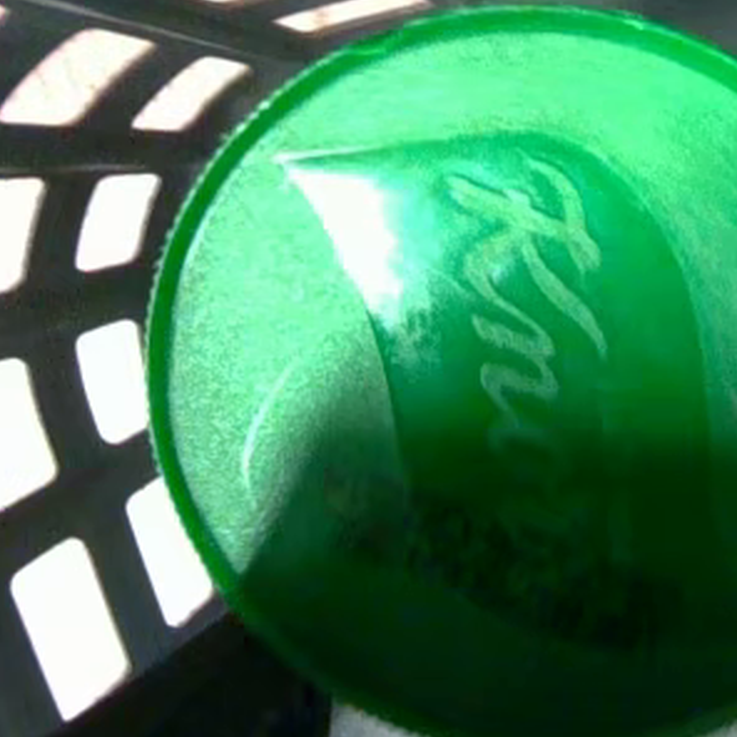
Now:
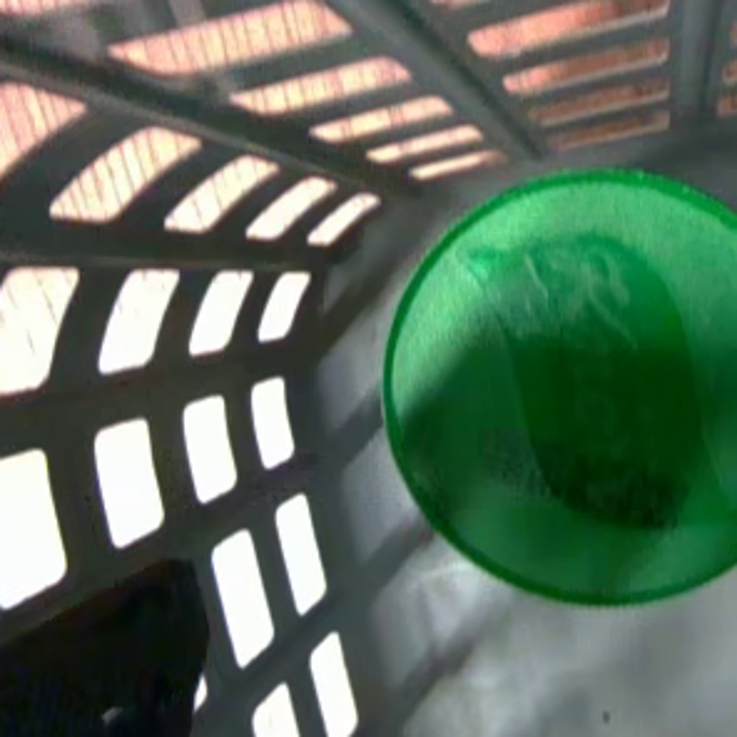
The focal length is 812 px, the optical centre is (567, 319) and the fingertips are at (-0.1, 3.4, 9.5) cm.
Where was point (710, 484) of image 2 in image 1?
[719, 581]
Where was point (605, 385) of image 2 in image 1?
[546, 409]
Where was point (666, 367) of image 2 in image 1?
[657, 387]
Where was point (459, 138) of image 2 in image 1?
out of view
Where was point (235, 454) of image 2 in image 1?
[50, 432]
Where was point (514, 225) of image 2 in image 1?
[386, 107]
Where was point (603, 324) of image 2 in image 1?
[548, 304]
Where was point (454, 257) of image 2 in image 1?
[271, 163]
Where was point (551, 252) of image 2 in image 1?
[455, 166]
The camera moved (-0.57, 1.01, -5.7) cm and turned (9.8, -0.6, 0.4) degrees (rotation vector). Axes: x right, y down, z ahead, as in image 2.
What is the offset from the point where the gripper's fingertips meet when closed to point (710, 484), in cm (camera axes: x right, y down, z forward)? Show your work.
In image 1: (719, 581)
Lens distortion: small
With the camera's turn undone = (719, 581) rotated by (-9.8, 0.6, -0.4) degrees = (742, 745)
Shift in y = 745 - 484 = 261 px
Pixels from centre = 745 - 319 = 426 px
Depth = (focal length * move down - pixels from centre * move ahead) / shift = (812 * 1.01 - 426 * (-5.7)) / 261 = (820.12 - (-2428.2)) / 261 = 3248.32 / 261 = 12.4 cm
Right of the camera = (x - centre x) * depth / focal length = (710 - 567) * 12.4 / 812 = 2.2 cm
Down from the camera = (y - centre y) * depth / focal length = (484 - 319) * 12.4 / 812 = 2.5 cm
Offset = (right, down, depth) - fingertips = (2.2, 2.5, 12.4) - (-0.1, 3.4, 9.5) = (2.3, -0.9, 2.9) cm
Between the fingers? no
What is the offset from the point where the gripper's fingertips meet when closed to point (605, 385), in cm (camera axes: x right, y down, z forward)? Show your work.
In image 1: (546, 409)
Lens distortion: small
With the camera's turn undone = (546, 409) rotated by (-9.8, 0.6, -0.4) degrees = (555, 554)
Shift in y = 554 - 385 = 169 px
Pixels from centre = 554 - 319 = 235 px
Depth = (focal length * move down - pixels from centre * move ahead) / shift = (812 * 1.01 - 235 * (-5.7)) / 169 = (820.12 - (-1339.5)) / 169 = 2159.62 / 169 = 12.8 cm
Right of the camera = (x - centre x) * depth / focal length = (605 - 567) * 12.8 / 812 = 0.6 cm
Down from the camera = (y - centre y) * depth / focal length = (385 - 319) * 12.8 / 812 = 1.0 cm
Offset = (right, down, depth) - fingertips = (0.6, 1.0, 12.8) - (-0.1, 3.4, 9.5) = (0.7, -2.4, 3.3) cm
Between the fingers? no
